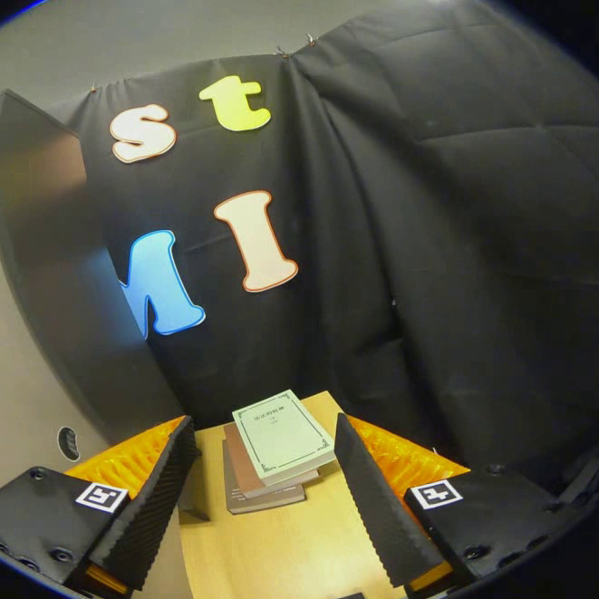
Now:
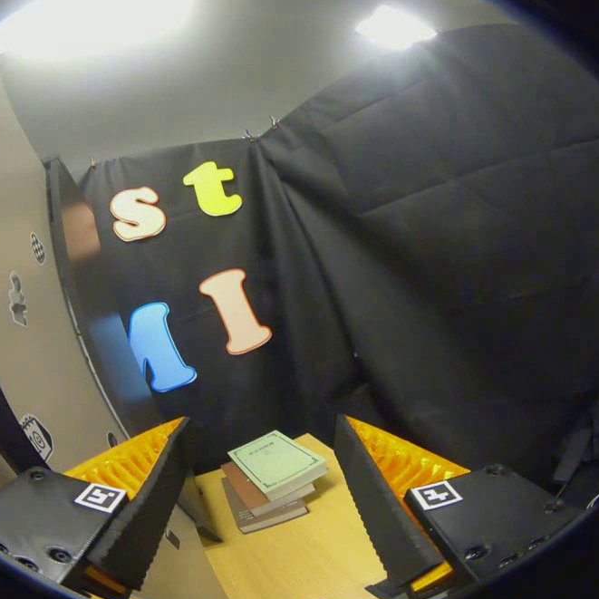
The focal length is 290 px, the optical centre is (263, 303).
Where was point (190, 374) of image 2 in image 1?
[198, 315]
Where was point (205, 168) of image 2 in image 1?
[226, 81]
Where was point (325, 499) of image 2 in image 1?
[327, 486]
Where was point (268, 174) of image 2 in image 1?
[305, 89]
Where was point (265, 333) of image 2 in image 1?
[290, 268]
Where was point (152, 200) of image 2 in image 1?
[161, 117]
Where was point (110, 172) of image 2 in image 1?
[112, 94]
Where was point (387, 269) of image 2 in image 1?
[445, 212]
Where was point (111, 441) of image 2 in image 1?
[63, 440]
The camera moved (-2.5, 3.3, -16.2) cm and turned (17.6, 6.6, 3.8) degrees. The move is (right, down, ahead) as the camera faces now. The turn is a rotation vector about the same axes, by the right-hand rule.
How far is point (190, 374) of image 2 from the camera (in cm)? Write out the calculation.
Same point in image 1: (198, 315)
Lens distortion: too large to triangulate
Depth by eye: about 87.9 cm
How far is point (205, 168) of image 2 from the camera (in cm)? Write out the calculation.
Same point in image 1: (226, 81)
Lens distortion: too large to triangulate
Depth by eye: about 106.1 cm
